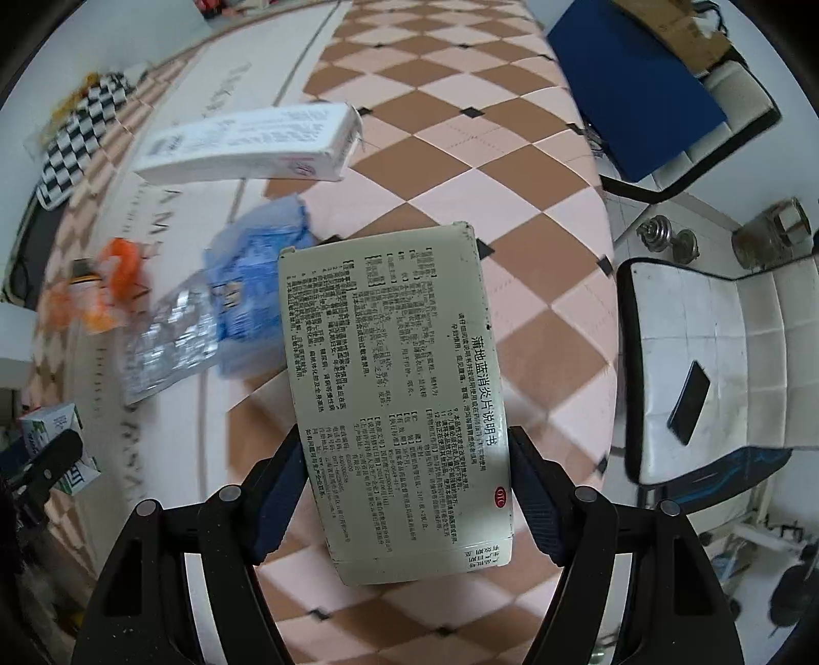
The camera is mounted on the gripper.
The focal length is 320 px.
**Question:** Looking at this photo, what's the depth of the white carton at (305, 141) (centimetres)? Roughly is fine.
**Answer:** 15 centimetres.

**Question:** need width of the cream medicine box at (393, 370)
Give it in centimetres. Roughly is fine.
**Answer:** 8 centimetres.

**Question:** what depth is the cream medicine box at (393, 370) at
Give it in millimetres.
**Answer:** 111 millimetres.

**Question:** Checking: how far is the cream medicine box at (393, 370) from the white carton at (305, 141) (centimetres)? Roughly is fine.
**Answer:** 15 centimetres.

